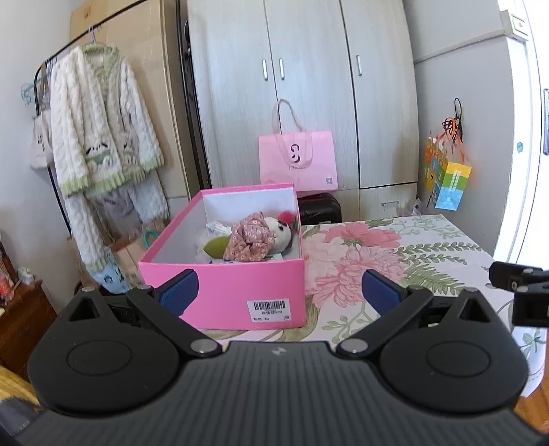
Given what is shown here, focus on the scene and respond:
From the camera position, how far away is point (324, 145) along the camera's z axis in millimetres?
1023

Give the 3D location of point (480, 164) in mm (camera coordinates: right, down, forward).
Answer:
(709, -165, 676)

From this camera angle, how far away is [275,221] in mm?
447

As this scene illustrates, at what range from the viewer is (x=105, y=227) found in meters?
1.352

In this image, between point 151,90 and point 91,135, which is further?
point 151,90

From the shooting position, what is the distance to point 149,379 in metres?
0.044

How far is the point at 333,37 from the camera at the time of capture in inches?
36.80

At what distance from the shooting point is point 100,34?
920mm

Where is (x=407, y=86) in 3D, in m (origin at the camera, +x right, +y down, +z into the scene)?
(0.633, -0.605, 1.020)

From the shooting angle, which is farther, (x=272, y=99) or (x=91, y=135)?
(x=272, y=99)

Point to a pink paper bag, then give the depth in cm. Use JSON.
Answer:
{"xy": [297, 161], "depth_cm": 103.2}

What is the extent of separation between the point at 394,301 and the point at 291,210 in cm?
44.8

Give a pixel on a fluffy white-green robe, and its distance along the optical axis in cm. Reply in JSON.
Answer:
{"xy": [100, 137], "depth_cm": 79.0}

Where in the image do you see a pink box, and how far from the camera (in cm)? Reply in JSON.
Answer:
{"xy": [226, 292], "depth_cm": 28.3}

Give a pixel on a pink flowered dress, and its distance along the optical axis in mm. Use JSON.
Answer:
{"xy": [257, 237], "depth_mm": 384}

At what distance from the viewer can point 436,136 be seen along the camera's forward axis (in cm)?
89.5

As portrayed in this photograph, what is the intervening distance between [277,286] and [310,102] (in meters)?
0.969

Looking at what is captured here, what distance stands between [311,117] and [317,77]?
185 millimetres

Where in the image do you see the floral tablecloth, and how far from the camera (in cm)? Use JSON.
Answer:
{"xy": [395, 254], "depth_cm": 43.3}

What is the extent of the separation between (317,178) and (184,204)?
0.735 m

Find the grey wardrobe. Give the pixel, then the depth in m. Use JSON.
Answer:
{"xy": [309, 86], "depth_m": 1.023}

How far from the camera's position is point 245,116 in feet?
3.491

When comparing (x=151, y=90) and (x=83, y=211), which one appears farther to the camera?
(x=151, y=90)
